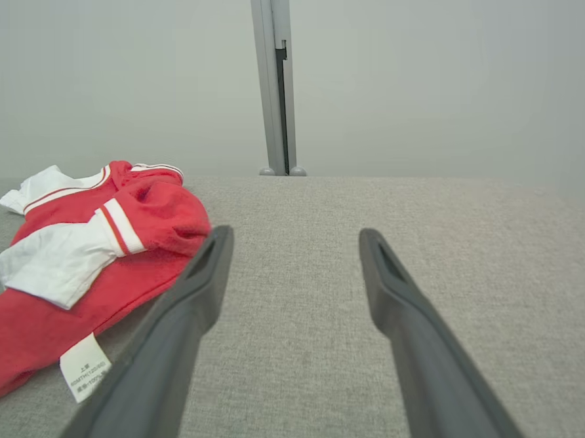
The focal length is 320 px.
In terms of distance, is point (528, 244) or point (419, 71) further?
point (419, 71)

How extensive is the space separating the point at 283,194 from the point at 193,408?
25.4 centimetres

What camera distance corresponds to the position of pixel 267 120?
0.677 m

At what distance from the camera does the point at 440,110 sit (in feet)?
2.010

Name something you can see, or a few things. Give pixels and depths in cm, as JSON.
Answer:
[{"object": "garment", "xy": [79, 261], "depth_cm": 20.1}]

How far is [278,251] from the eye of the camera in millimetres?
284

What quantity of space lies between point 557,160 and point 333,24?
0.513 meters

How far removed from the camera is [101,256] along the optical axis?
208 mm

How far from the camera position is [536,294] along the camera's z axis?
0.232 metres

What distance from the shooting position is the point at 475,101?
0.593 m

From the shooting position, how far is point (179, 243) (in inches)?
9.11

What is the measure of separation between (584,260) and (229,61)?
0.622 metres

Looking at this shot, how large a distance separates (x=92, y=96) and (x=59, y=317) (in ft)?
2.194

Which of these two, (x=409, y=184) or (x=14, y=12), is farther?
(x=14, y=12)

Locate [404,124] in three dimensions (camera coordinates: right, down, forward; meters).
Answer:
(0.224, -0.192, 0.639)

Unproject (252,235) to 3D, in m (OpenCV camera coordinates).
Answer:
(-0.038, 0.015, 0.307)

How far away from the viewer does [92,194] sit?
0.390 metres

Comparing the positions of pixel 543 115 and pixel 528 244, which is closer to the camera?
pixel 528 244
